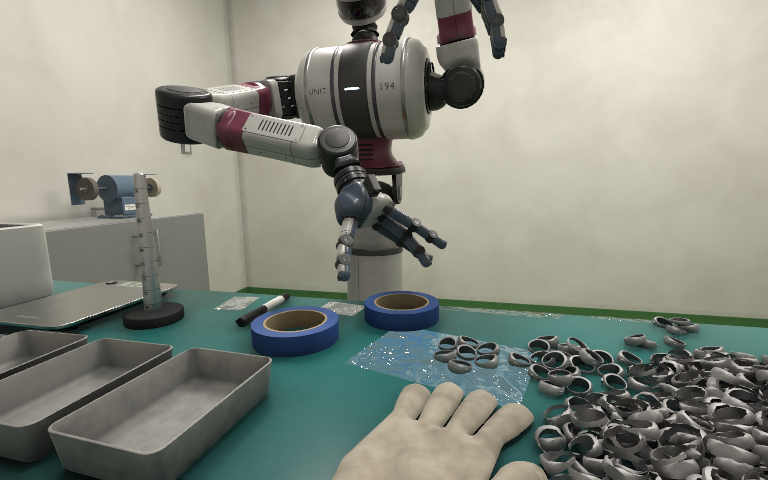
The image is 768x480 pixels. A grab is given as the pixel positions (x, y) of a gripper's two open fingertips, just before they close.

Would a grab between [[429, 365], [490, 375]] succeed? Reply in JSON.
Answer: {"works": true}

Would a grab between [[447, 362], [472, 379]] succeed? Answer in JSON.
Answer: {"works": false, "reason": "blocked"}

